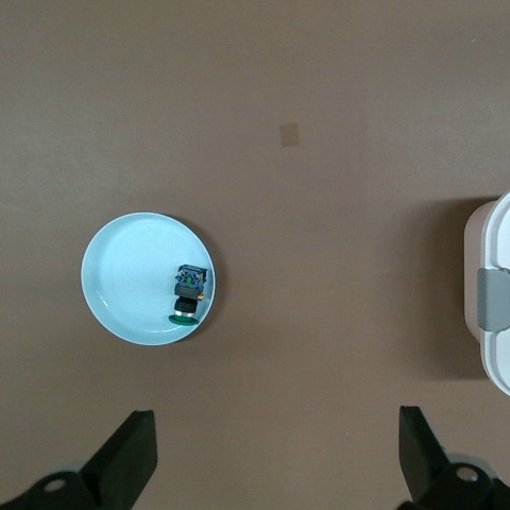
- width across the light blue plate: 18.5 centimetres.
